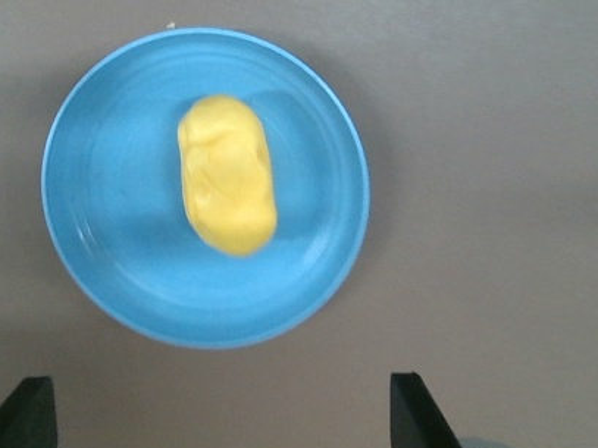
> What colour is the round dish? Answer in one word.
Blue
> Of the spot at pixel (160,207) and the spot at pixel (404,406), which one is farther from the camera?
the spot at pixel (160,207)
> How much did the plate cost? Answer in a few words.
Can't tell from the photo
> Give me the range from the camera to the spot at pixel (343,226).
about 35.0 cm
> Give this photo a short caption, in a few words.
Yellow lump on a blue plate
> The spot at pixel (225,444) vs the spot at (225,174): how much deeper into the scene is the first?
about 11.4 cm
